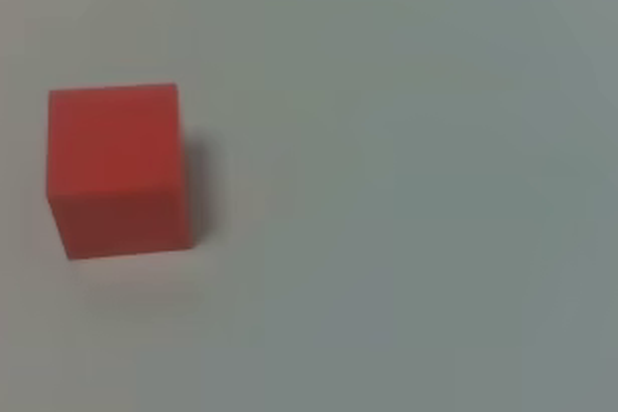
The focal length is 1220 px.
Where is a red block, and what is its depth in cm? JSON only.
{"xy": [115, 161], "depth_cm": 37.6}
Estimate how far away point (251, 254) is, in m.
0.404
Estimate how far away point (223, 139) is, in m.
0.430
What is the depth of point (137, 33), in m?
0.456
